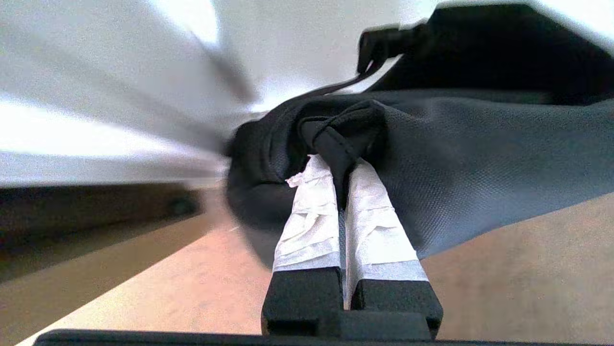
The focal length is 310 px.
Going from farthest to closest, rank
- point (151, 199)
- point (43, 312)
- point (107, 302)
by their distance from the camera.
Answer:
point (107, 302) > point (151, 199) > point (43, 312)

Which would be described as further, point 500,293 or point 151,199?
point 500,293

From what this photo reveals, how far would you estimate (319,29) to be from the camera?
1.941ft

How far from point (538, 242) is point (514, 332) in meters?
0.20

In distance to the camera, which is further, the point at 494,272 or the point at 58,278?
the point at 494,272

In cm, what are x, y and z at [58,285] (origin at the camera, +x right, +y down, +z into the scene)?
(-19.4, 8.4, 23.8)

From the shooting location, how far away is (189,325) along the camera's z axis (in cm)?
62.4

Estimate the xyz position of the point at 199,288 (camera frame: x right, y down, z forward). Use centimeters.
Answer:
(-22.0, 22.7, 62.9)

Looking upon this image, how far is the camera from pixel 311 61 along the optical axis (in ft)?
1.94

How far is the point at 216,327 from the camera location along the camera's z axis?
626mm

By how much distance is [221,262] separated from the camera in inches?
24.99

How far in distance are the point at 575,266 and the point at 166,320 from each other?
2.872ft

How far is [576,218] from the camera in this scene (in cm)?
67.3

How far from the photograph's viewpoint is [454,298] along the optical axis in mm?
651

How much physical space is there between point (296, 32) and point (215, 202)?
372 mm

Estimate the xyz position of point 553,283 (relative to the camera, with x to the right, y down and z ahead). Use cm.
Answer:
(53.2, 23.0, 66.3)

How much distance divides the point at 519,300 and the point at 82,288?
0.78 metres

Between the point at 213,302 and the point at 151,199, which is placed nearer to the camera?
the point at 151,199

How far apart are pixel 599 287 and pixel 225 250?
31.80 inches

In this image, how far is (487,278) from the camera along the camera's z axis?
65.7 centimetres

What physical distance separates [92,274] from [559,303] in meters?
0.85

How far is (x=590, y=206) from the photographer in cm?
67.0

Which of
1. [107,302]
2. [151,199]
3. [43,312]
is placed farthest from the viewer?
[107,302]
